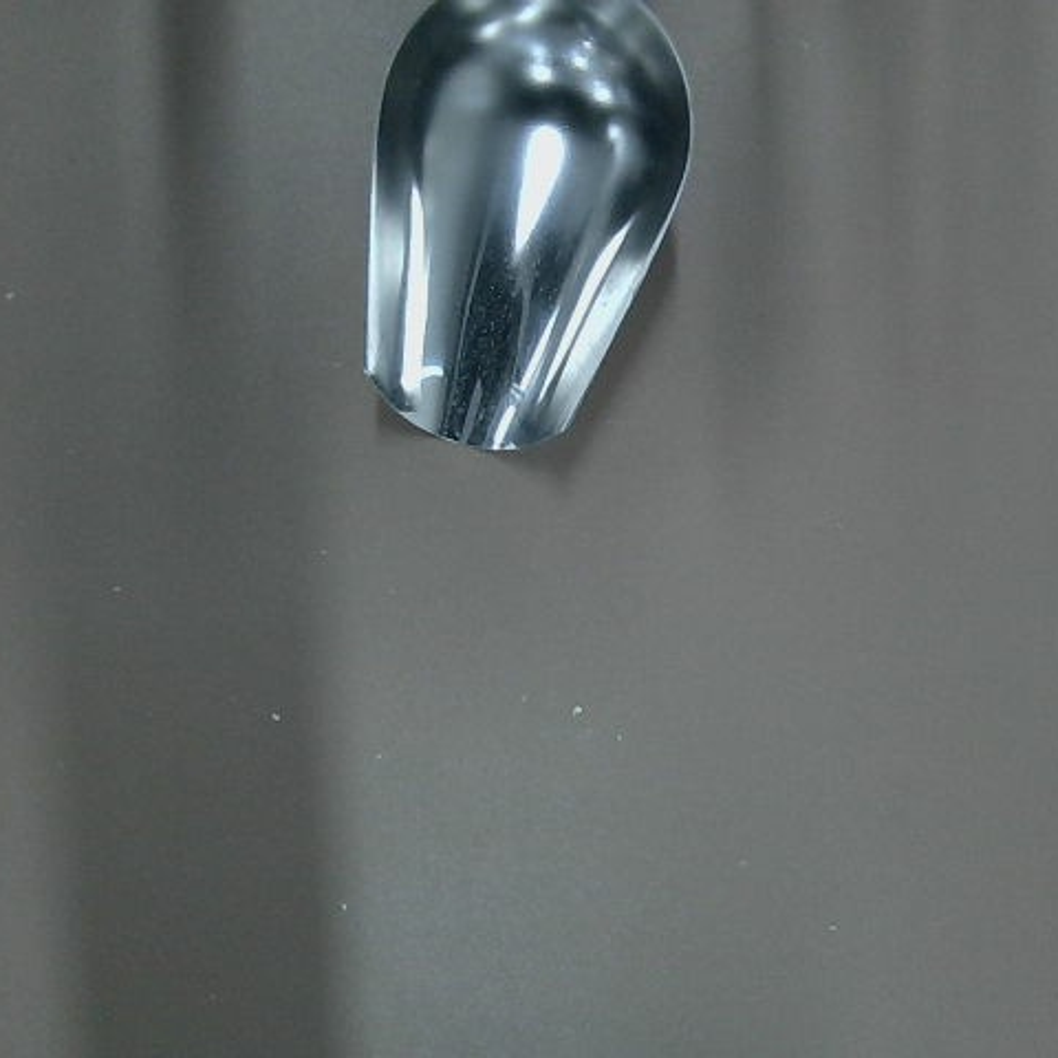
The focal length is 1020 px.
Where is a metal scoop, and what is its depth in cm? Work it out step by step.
Location: (534, 142)
Endpoints: (373, 212), (662, 231)
Apparent span = sqrt((662 - 373)^2 + (231 - 212)^2) = 290 px
Real span: about 8.8 cm
Depth = focal length * real span / apparent span = 1020 * 8.8 / 290 = 31.0 cm
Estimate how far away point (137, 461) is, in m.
0.334
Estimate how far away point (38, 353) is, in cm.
33.1
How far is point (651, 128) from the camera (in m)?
0.310
